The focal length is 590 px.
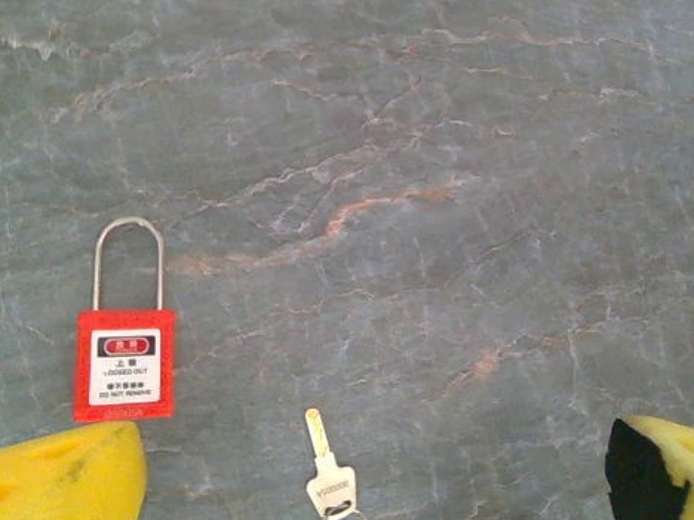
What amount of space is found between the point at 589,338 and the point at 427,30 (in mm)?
211

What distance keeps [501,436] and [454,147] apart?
0.17m

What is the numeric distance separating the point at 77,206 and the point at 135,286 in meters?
0.04

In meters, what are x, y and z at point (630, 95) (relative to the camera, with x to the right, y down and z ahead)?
(0.198, -0.115, 0.394)

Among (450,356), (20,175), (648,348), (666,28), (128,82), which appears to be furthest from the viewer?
(666,28)

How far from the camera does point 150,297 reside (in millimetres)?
274

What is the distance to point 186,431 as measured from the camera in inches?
10.63

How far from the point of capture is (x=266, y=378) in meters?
0.28

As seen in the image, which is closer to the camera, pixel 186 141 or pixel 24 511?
pixel 24 511

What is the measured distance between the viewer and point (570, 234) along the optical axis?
1.170 feet

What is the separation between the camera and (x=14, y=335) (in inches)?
10.01

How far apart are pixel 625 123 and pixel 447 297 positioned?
0.614 ft

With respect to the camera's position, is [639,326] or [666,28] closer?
[639,326]

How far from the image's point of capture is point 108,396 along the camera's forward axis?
0.24 metres

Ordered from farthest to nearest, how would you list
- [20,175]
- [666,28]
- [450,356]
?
[666,28] > [450,356] > [20,175]

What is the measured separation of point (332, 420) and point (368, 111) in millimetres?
167

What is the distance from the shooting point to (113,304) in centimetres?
26.8

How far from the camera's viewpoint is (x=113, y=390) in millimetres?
245

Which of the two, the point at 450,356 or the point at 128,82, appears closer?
the point at 128,82

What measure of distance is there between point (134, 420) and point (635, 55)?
1.294 feet

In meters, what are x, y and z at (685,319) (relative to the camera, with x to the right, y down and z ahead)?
(0.223, 0.039, 0.376)

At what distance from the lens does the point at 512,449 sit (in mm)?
321

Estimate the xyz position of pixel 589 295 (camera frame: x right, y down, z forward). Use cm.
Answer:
(14.9, 2.2, 35.4)
